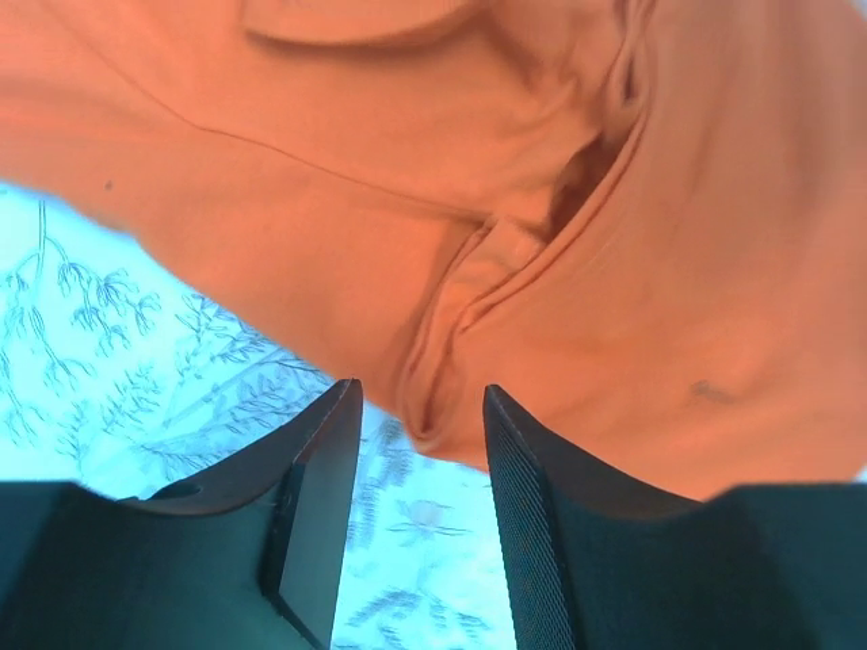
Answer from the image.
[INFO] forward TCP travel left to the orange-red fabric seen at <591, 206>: 0.069 meters
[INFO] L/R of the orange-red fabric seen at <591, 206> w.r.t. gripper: Right
